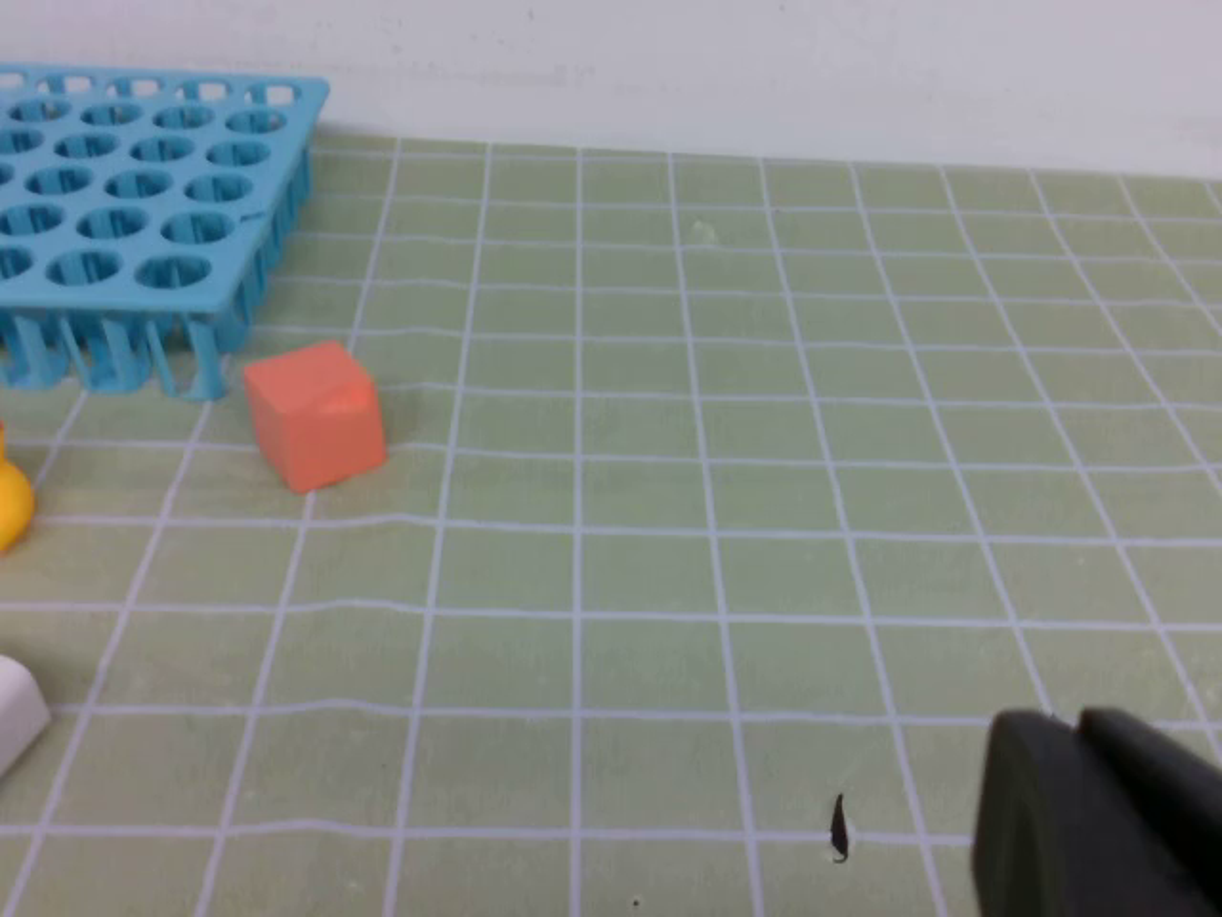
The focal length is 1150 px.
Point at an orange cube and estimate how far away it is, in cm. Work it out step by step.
Pixel: (316, 411)
Endpoints: (297, 349), (336, 481)
Size in the image = √((336 - 297)² + (481 - 349)²) = 138 px
Physical size ≈ 4.8 cm
Distance from the camera = focal length · physical size / size in the image = 1150 · 4.8 / 138 = 40.0 cm
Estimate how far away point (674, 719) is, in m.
0.34
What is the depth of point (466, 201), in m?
0.56
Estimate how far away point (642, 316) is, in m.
0.50
